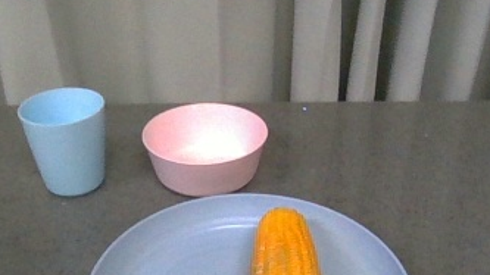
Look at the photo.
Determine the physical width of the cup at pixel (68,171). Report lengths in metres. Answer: approximately 0.067 meters
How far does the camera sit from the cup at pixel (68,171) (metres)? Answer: approximately 0.529 meters
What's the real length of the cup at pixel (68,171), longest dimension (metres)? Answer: approximately 0.101 meters
